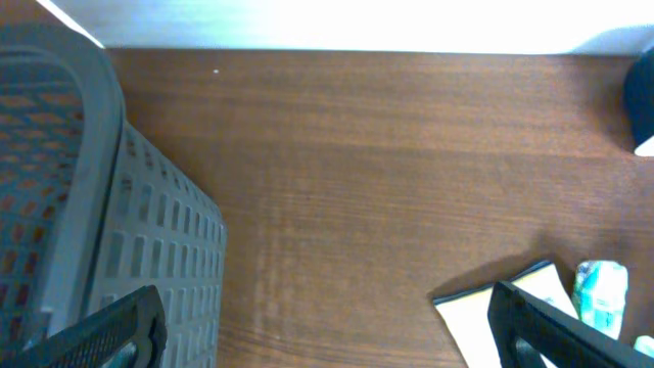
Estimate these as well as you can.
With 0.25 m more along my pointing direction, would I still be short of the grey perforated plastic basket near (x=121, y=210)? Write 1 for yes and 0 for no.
0
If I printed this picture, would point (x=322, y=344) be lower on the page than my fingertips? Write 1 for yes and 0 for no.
1.
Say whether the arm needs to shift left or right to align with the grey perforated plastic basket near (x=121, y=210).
Aligning the TCP with the grey perforated plastic basket near (x=121, y=210) requires a shift to the left.
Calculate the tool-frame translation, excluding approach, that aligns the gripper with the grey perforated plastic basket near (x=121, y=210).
To line the gripper up with the grey perforated plastic basket near (x=121, y=210) in its own frame, it should move 0.127 m left and 0.031 m down.
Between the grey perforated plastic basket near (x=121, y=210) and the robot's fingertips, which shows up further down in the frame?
In the frame, the robot's fingertips appear further down.
